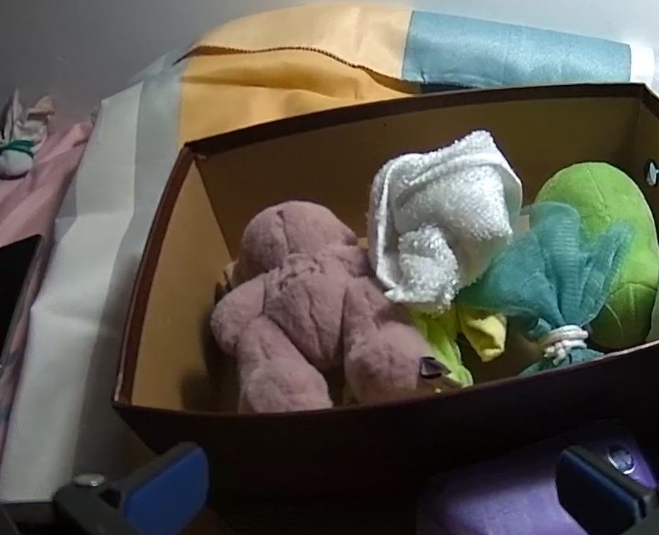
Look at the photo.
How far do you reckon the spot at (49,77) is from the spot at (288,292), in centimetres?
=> Best guess: 59.1 cm.
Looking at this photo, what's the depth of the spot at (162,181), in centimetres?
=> Approximately 48.8 cm.
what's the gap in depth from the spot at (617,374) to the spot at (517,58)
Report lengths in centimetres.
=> Around 31.1 cm, I think.
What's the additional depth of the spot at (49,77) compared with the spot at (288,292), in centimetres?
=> Something like 38.1 cm.
